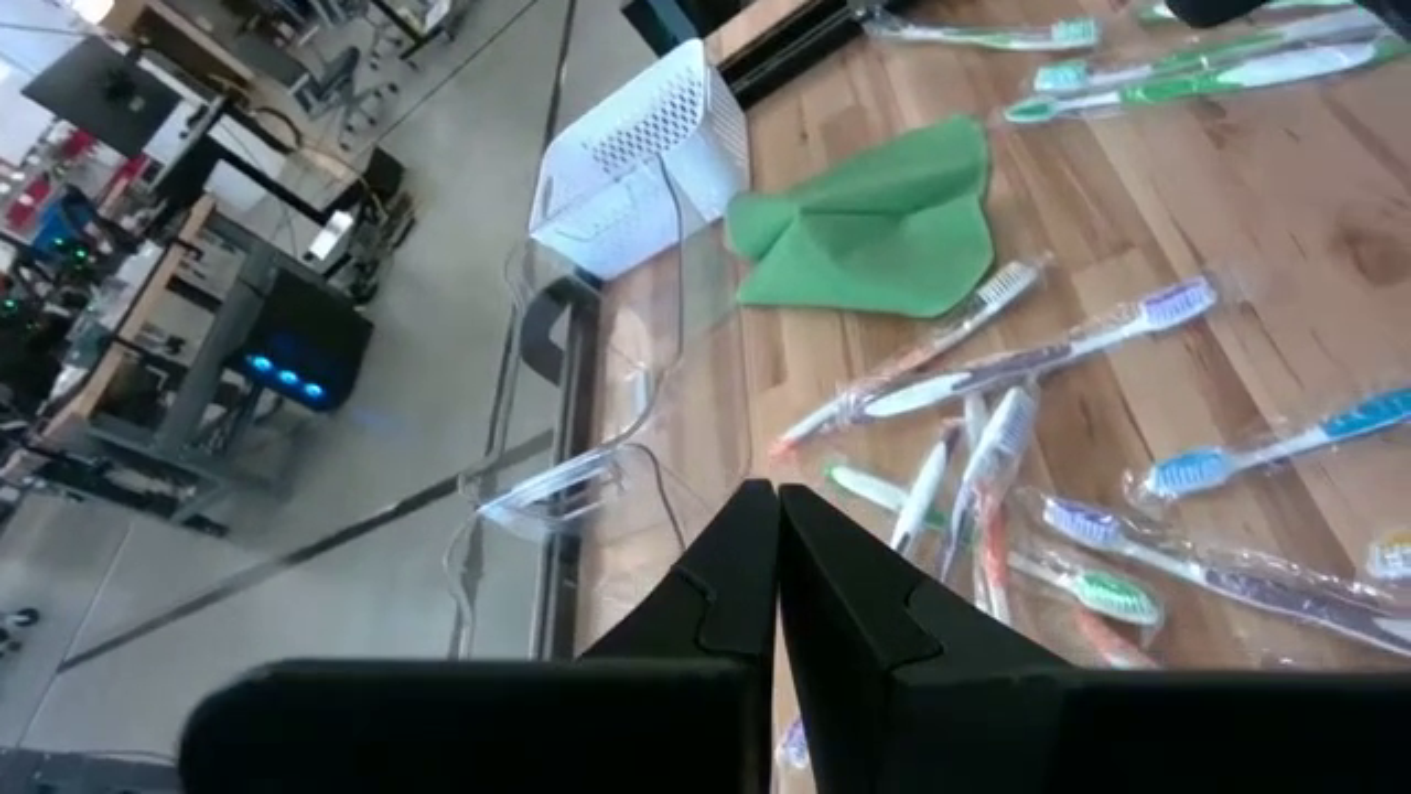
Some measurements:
Could you estimate how far the white perforated basket is from the camera? Use inches. Format: JSON
Answer:
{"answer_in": 24.2}
Please report the distance between the lens and the green cloth. Use inches. Format: JSON
Answer:
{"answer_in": 18.8}
How wide should I open the fingers to get around the white perforated basket? Use inches. Format: JSON
Answer:
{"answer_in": 8.3}
The toothbrush seen at x=1182, y=301 is how far from the camera? Use inches. Format: JSON
Answer:
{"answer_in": 13.4}
